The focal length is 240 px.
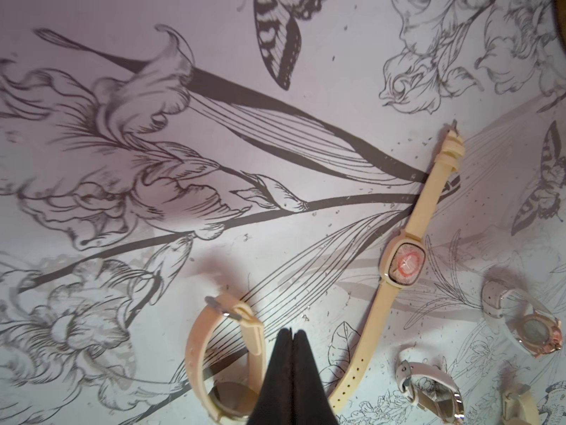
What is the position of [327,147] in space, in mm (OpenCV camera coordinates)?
(27, -37, 143)

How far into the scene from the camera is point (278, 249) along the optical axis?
14.8cm

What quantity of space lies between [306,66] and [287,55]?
12 mm

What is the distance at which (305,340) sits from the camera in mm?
85

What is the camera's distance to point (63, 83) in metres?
0.109

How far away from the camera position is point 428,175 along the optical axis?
0.540 ft

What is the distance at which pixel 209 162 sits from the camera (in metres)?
0.130

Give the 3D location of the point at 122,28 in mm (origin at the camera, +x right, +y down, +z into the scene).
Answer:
(-72, -78, 110)

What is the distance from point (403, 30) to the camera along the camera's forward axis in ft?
0.459

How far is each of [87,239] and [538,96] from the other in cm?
31.6

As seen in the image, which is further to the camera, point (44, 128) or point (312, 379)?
point (44, 128)

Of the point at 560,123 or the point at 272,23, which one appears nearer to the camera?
the point at 272,23

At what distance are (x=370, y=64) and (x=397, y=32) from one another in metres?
0.025

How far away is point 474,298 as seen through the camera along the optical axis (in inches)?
7.91

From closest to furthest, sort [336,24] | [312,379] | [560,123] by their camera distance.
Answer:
1. [312,379]
2. [336,24]
3. [560,123]

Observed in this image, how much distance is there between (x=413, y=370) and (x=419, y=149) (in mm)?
154

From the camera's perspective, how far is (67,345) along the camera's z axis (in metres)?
0.131

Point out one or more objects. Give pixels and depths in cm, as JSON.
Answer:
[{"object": "looped beige watch", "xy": [221, 368], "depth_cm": 15.5}]
